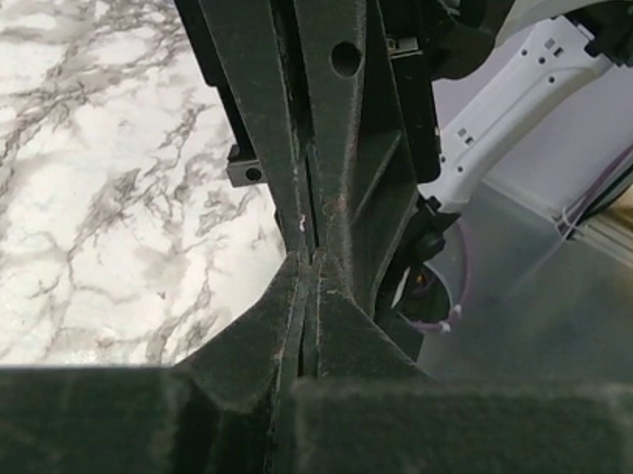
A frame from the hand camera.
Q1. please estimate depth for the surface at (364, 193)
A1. 0.176 m

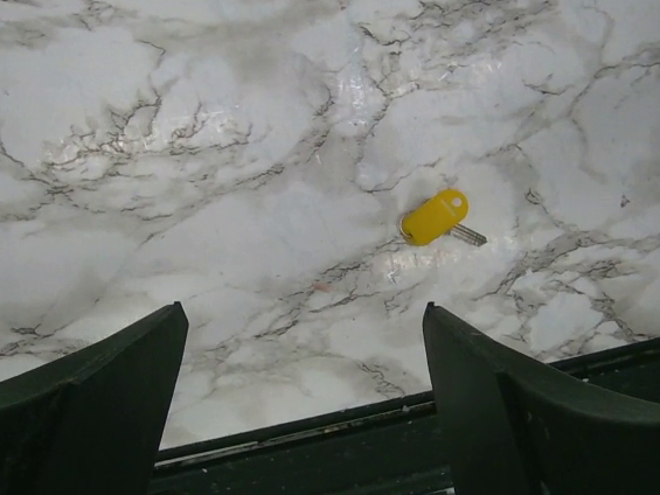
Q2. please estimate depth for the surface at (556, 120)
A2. 0.306 m

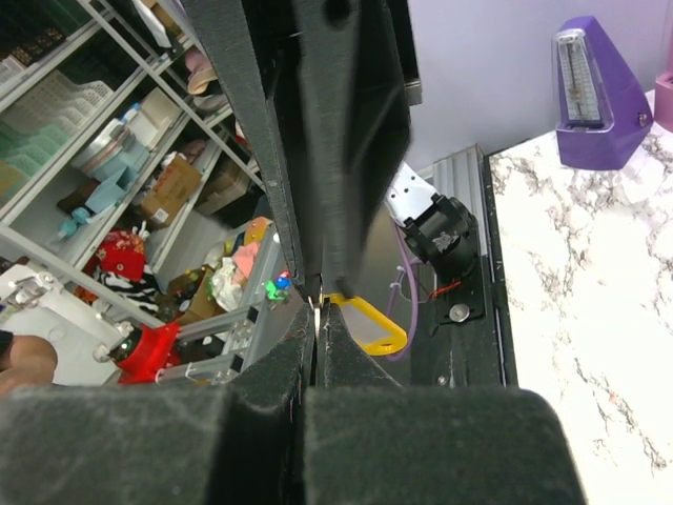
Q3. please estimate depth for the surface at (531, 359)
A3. 0.496 m

